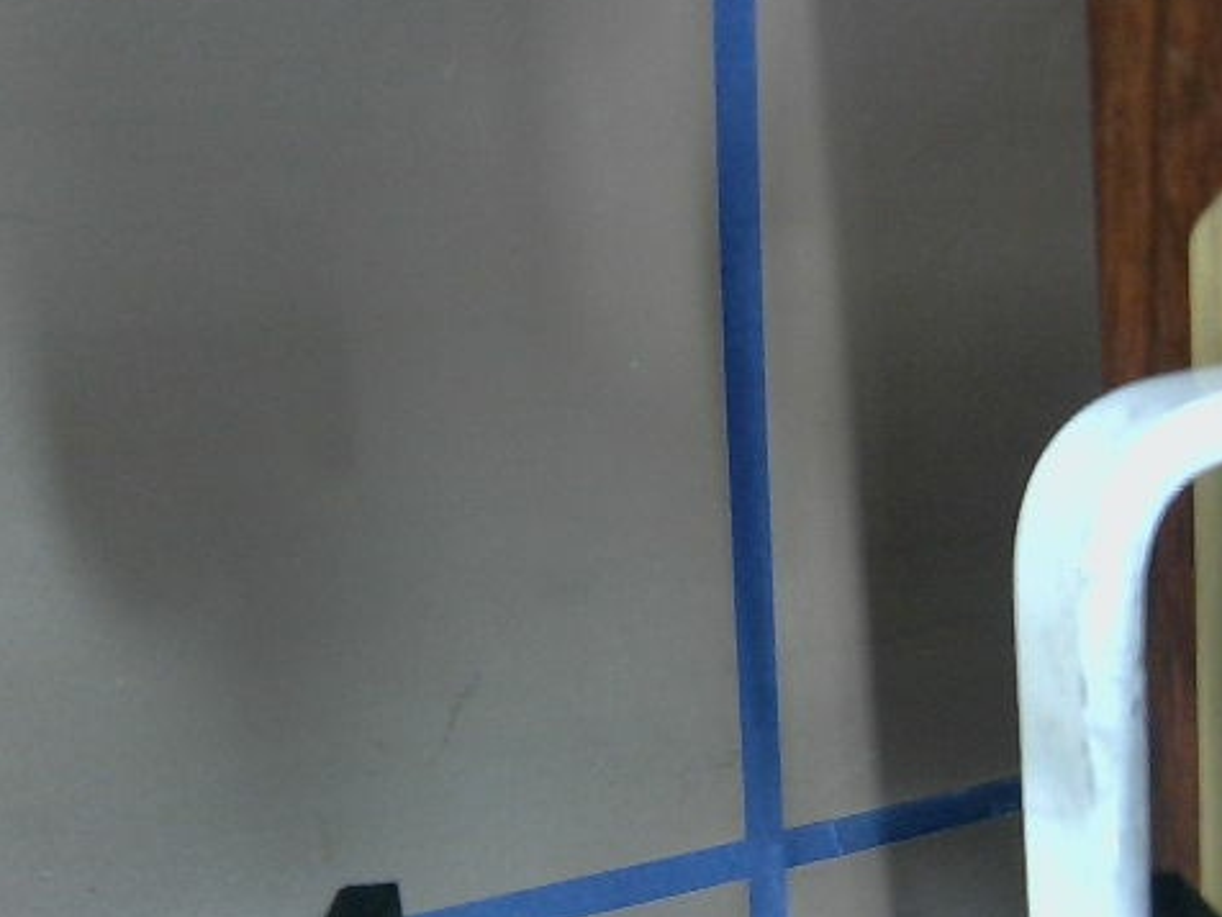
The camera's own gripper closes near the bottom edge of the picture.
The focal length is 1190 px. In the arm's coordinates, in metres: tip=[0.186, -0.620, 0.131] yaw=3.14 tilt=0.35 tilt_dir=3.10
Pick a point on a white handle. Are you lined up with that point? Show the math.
White handle: at (1125, 455)
Spot straight below the gripper: (517, 651)
Offset right in the image ≈ 0.040 m
Offset up in the image ≈ 0.060 m
Image right, in the arm's axes = (cos(yaw), sin(yaw)) = (cos(3.14), sin(3.14)) = (-1.000, 0.002)
Image up, in the arm's axes = (-sin(yaw), cos(yaw)) = (-0.002, -1.000)
Move = offset right * image right + offset up * image up = 0.040 * (-1.000, 0.002) + 0.060 * (-0.002, -1.000) = (-0.040, -0.060) m
Target = tip + move = (0.186, -0.620) + (-0.040, -0.060) = (0.146, -0.680) m
Distance to move = sqrt((-0.040)^2 + (-0.060)^2) = 0.072 m
Lined up (within 0.02 m)? 0.072 >= 0.02, so no
